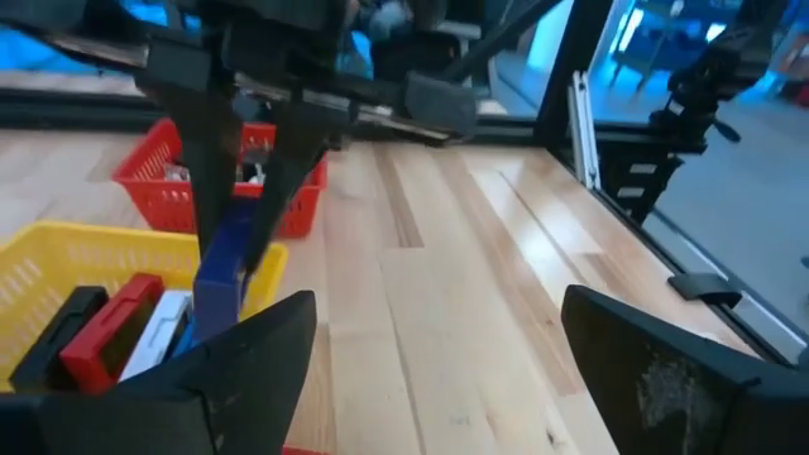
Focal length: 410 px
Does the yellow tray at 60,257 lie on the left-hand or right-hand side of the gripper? Left.
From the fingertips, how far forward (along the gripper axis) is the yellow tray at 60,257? Approx. 0.123m.
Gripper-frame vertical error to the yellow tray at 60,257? 0.041m down.
